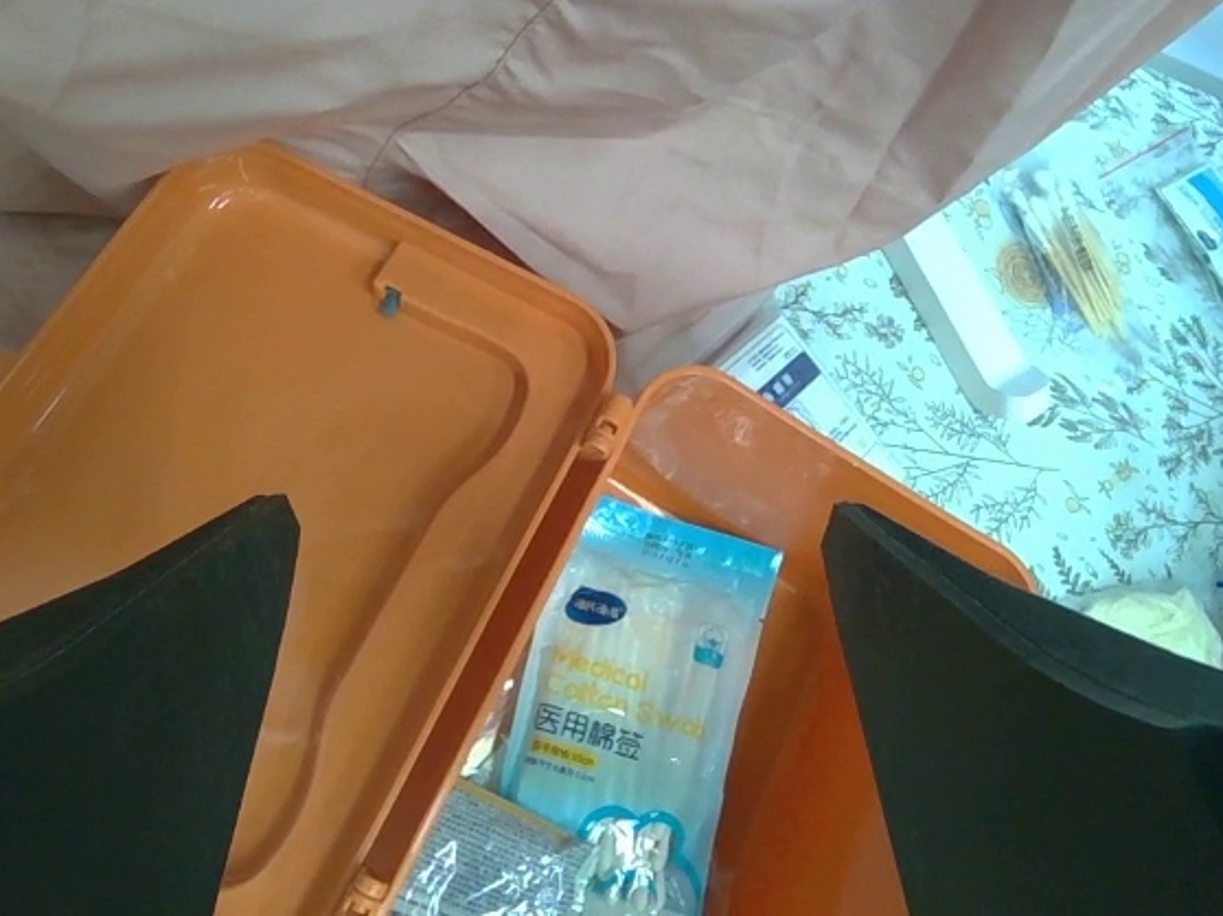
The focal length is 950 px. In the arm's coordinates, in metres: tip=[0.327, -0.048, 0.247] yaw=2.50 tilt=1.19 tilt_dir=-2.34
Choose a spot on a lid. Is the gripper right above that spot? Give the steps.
Lid: pixel (290, 347)
Going straight down, the gripper lands at: (431, 595)
Gap right in the image ≈ -0.046 m
Gap up in the image ≈ 0.078 m
Image right, in the arm's axes = (cos(yaw), sin(yaw)) = (cos(2.50), sin(2.50)) = (-0.801, 0.598)
Image up, in the arm's axes = (-sin(yaw), cos(yaw)) = (-0.598, -0.801)
Move = gap right × image right + gap up × image up = -0.046 × (-0.801, 0.598) + 0.078 × (-0.598, -0.801) = (-0.010, -0.090) m
Goal = tip + move = (0.327, -0.048) + (-0.010, -0.090) = (0.317, -0.138) m
Length of the move = √((-0.010)² + (-0.090)²) = 0.091 m
Lined up (within 0.02 m)? 0.091 ≥ 0.02, so no
